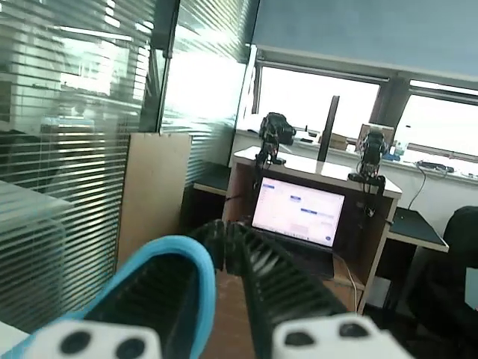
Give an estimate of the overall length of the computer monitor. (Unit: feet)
1.3 feet
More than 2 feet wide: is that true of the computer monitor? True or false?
False
